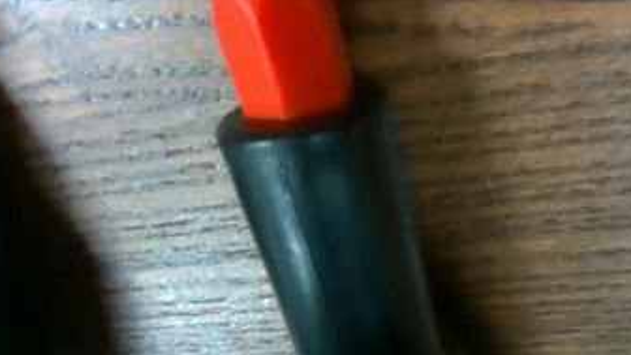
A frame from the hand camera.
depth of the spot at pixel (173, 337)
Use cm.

9.7

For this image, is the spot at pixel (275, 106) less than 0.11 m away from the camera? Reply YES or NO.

YES

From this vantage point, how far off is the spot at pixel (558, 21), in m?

0.062

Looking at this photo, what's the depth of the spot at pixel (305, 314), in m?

0.067

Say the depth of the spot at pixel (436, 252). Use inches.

3.1

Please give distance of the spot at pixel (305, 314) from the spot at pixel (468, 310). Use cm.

2.7

